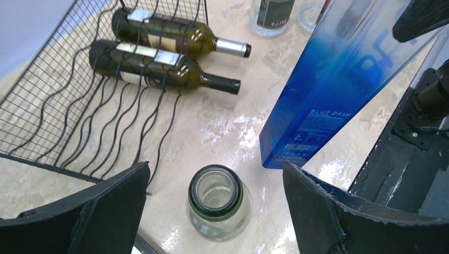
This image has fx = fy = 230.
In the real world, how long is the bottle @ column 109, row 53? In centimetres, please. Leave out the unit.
29.3

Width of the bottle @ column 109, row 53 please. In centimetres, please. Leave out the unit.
6.9

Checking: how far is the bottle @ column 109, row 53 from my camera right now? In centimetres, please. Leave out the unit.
42.4

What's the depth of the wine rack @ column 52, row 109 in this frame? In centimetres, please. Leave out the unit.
46.6

